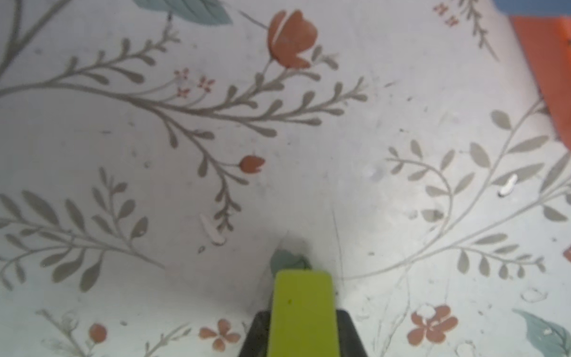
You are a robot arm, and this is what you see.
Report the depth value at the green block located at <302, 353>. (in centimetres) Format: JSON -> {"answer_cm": 7.0}
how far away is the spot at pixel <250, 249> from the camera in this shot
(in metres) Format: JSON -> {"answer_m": 0.095}
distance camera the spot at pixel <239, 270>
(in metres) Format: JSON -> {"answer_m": 0.098}
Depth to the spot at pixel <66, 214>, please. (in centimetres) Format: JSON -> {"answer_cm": 9.2}
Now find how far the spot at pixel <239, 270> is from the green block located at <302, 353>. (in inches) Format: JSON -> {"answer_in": 1.3}
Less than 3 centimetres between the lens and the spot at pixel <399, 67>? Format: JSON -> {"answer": false}
